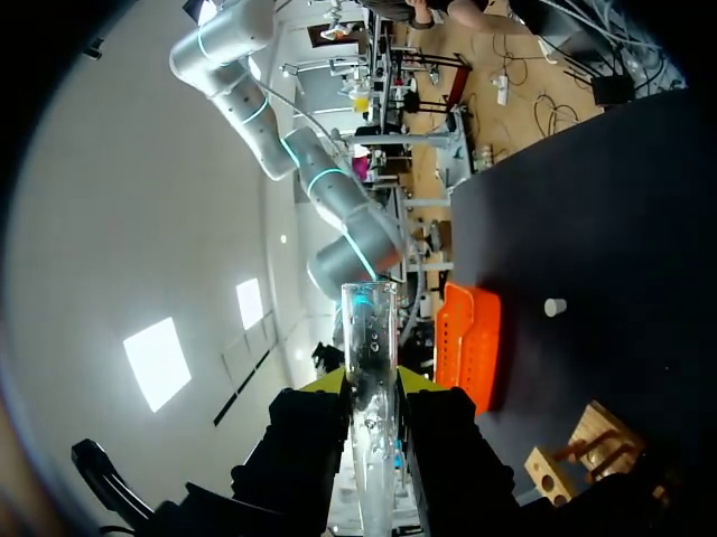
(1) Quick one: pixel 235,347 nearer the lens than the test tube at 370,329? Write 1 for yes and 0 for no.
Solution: 0
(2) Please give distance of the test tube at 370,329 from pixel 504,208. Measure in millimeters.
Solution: 373 mm
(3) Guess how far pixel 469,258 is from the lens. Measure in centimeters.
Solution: 52.4 cm
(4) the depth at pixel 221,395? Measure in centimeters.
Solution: 196.0 cm
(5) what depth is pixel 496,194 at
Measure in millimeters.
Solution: 369 mm
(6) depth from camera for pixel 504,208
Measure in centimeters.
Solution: 35.1 cm
